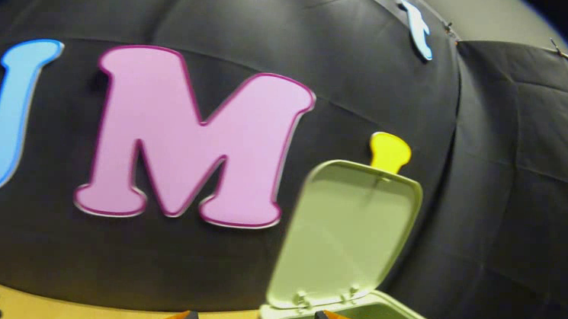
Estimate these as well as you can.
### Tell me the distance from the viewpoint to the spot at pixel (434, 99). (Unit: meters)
0.659

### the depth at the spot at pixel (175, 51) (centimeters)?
33.4

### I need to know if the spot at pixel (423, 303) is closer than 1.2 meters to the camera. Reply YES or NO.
YES.

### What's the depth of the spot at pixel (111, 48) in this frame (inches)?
11.1

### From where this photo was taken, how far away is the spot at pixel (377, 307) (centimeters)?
25.9

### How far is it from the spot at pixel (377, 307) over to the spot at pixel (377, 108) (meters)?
0.472

